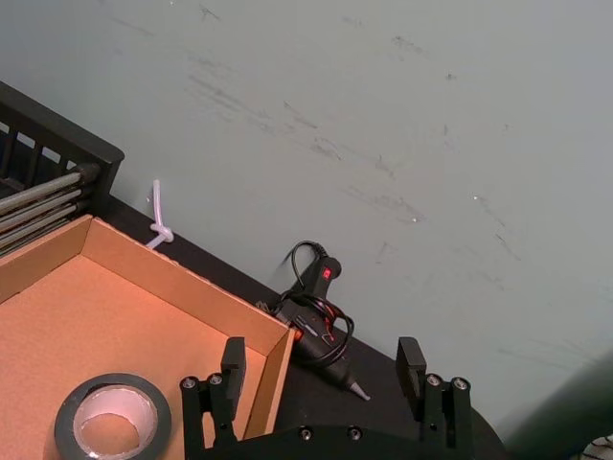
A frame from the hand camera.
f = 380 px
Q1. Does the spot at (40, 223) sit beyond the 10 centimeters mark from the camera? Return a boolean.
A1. True

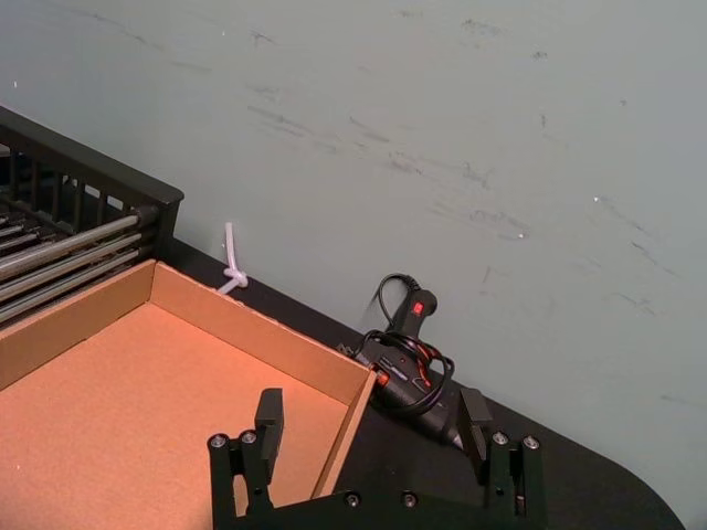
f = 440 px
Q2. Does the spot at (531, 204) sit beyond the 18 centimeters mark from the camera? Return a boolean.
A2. True

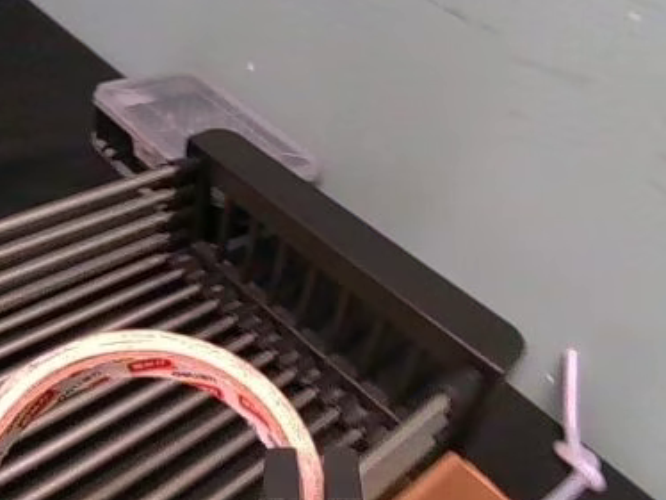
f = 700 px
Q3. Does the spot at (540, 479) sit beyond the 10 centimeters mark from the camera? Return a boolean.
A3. True

